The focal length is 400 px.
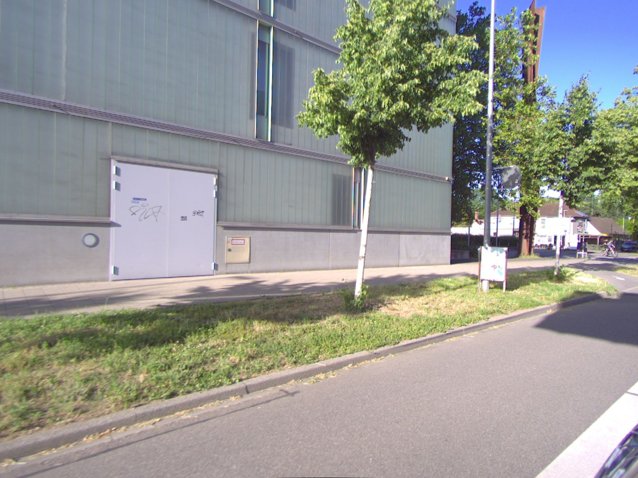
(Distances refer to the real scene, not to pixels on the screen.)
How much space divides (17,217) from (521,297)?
11.1 metres

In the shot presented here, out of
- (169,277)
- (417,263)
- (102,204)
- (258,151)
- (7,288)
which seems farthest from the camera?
(417,263)

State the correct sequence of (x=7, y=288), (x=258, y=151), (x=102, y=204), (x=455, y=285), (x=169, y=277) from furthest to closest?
(x=258, y=151), (x=455, y=285), (x=169, y=277), (x=102, y=204), (x=7, y=288)

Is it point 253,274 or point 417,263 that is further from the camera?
point 417,263

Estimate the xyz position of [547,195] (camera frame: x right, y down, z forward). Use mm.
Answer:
(14093, -2608, 24210)

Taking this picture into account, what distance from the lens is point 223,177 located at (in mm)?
11054

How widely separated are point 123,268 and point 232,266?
2814 millimetres

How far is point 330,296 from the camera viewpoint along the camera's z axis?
854 centimetres

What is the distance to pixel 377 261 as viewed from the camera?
15.0 m

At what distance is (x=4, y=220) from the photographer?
7.98 m

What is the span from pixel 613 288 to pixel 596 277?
3.02m

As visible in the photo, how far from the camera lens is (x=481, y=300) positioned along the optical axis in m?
8.64

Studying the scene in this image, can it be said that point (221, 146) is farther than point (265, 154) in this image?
No

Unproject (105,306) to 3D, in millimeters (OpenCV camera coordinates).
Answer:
(-3428, 1043, 6426)

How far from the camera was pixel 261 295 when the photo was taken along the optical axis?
322 inches

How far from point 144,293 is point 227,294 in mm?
1550

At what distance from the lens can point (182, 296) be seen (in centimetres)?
775

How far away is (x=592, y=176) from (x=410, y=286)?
8.51m

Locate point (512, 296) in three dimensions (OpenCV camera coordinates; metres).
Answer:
(4.35, 1.26, 8.87)

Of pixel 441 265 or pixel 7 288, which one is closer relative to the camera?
pixel 7 288

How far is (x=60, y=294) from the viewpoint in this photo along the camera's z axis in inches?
289

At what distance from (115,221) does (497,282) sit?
412 inches

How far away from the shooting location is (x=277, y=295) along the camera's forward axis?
325 inches
